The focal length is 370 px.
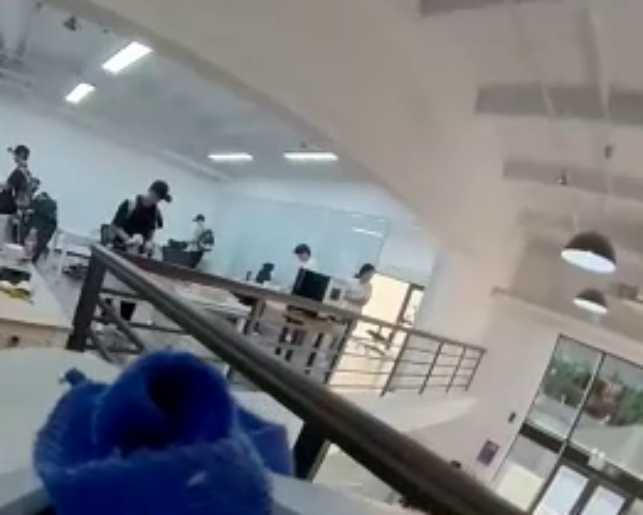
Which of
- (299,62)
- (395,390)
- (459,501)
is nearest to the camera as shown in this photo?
(459,501)

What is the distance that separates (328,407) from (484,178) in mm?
5220

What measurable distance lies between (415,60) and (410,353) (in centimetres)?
353.3

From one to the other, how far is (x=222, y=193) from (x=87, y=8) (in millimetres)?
5525

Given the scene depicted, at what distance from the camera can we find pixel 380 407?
14.914ft

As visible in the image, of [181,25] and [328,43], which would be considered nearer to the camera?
[181,25]

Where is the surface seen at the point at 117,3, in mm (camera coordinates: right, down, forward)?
(-883, -1301, 1464)

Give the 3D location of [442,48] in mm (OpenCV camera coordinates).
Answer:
(1328, -2051, 3758)

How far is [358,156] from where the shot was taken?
123.55 inches

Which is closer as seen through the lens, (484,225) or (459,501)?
(459,501)

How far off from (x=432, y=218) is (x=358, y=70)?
1982 mm

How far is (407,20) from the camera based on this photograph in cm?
327.9

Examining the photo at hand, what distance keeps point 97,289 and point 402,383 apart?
4714 millimetres

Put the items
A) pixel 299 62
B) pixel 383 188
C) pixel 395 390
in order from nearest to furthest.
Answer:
pixel 299 62 < pixel 383 188 < pixel 395 390

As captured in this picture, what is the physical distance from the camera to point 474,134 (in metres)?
4.727

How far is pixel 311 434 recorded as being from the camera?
735 millimetres

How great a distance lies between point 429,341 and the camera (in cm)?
559.1

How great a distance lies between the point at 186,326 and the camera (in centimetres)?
106.4

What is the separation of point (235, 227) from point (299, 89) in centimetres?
466.2

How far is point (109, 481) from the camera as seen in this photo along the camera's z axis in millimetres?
56

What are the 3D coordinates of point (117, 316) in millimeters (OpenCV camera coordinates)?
(-837, 252, 1384)

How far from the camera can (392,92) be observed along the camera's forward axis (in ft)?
10.895
